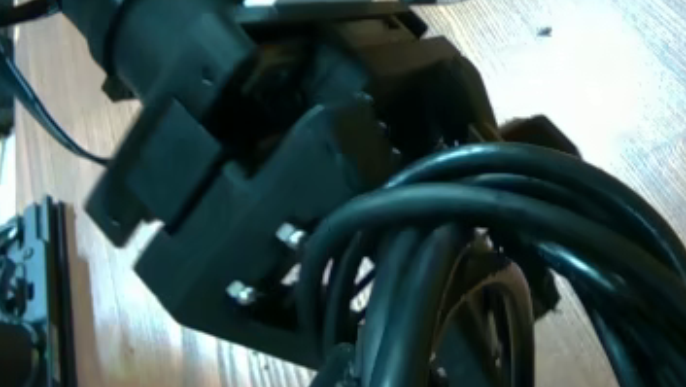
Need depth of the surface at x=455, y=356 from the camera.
approximately 14.0 cm
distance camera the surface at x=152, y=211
approximately 14.3 cm
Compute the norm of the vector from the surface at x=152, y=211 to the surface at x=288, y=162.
approximately 3.9 cm
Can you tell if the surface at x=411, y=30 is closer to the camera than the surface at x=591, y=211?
no
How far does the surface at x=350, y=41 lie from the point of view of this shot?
approximately 14.6 cm
